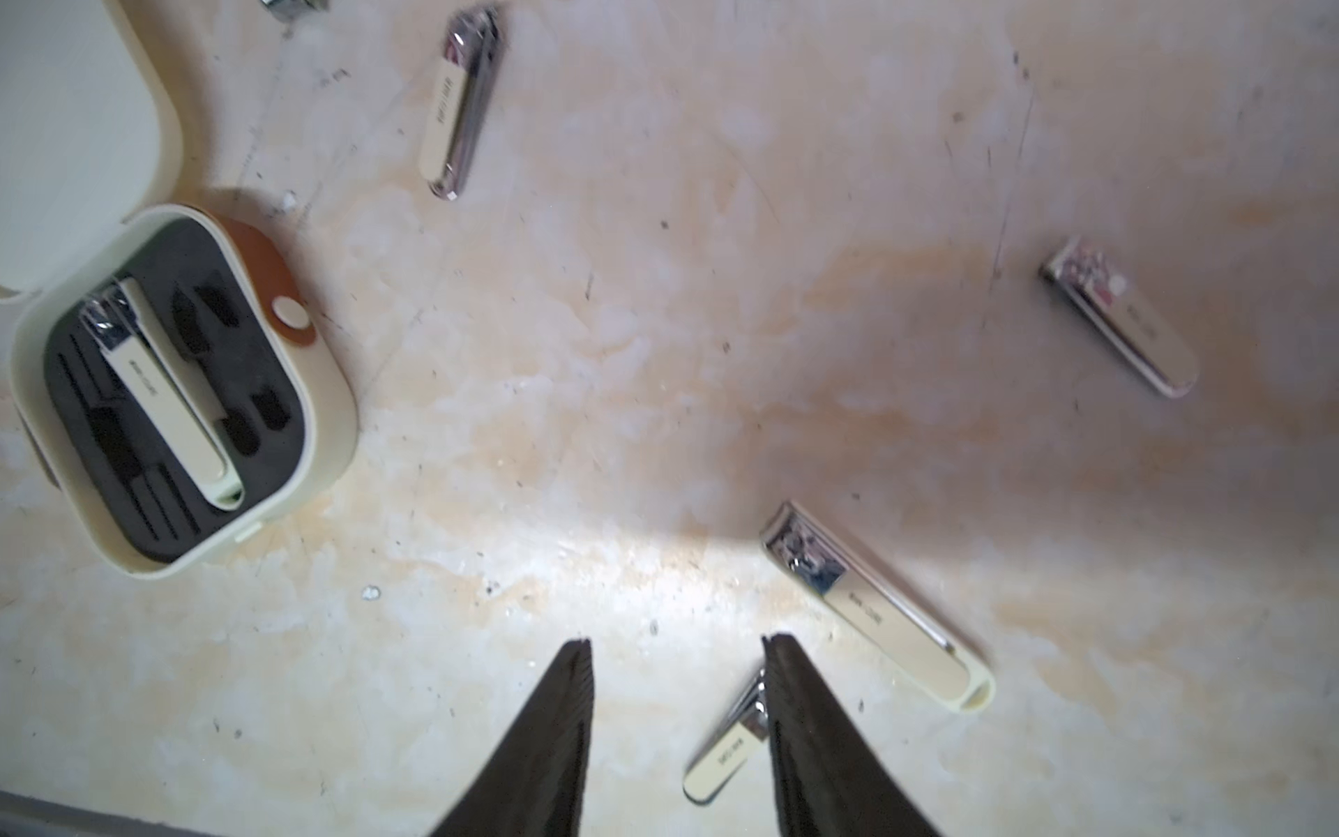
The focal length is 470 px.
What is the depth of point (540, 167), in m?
0.168
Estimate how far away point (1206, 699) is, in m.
0.149
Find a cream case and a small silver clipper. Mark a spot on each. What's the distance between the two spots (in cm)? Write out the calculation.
Cream case: at (132, 501), depth ≈ 17.9 cm
Small silver clipper: at (471, 47), depth ≈ 16.0 cm
Offset across the image ≈ 20.2 cm
Depth offset = 17.9 - 16.0 = 1.9 cm
Total distance = √(offset across the image² + depth offset²) = √(20.2² + 1.9²) = 20.3 cm
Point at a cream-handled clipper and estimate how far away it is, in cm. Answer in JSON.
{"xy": [164, 381], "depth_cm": 16.9}
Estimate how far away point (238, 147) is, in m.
0.182
